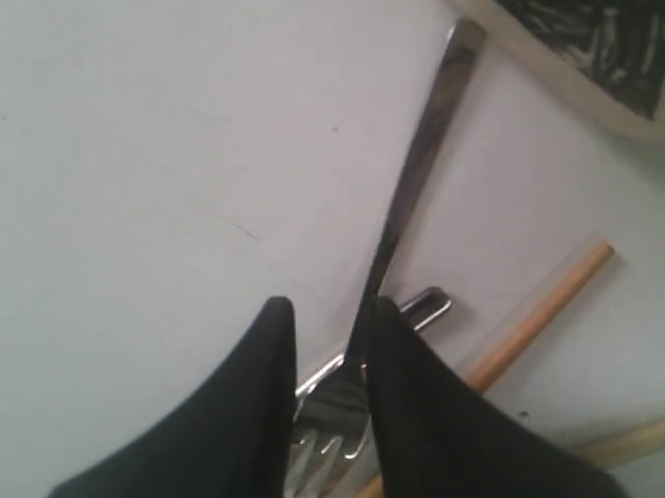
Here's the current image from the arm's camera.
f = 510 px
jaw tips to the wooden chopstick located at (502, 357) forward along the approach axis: 1.6 inches.
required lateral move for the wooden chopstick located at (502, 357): Right.
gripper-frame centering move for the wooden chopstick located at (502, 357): Right 2.2 inches; down 1.0 inches.
